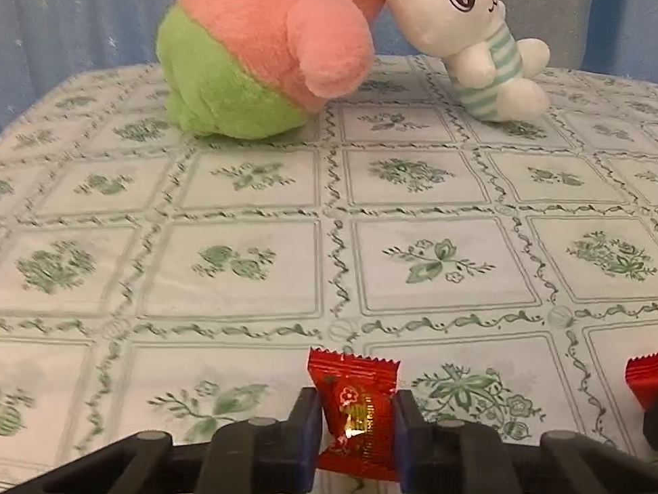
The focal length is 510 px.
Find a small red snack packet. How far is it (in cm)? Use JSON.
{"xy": [355, 412], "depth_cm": 14.4}
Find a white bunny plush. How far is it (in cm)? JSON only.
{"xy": [462, 19], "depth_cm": 31.8}
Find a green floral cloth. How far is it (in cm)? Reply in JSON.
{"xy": [407, 188], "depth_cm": 29.8}
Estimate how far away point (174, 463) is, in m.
0.09
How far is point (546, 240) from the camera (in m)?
0.27
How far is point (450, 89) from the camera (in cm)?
43.9
